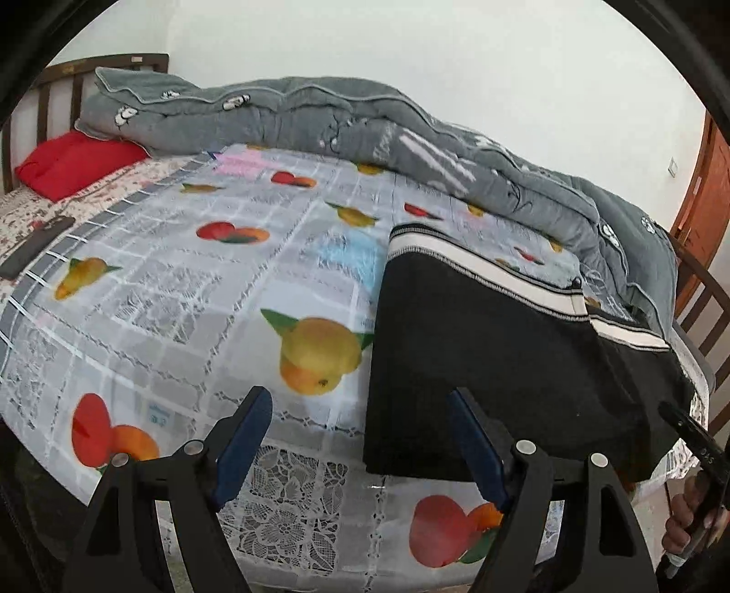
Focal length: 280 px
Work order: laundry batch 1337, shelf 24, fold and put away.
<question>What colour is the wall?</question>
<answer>White</answer>
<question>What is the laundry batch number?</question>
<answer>The laundry batch number is 1337.</answer>
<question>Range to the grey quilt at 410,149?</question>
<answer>0.477 metres</answer>
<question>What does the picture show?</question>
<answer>A gripper's dark fingers are in front of a bed with a fruit-print cover, a dark garment laid on it and a grey quilt bunched along the back.</answer>
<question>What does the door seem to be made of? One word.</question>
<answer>Wood</answer>
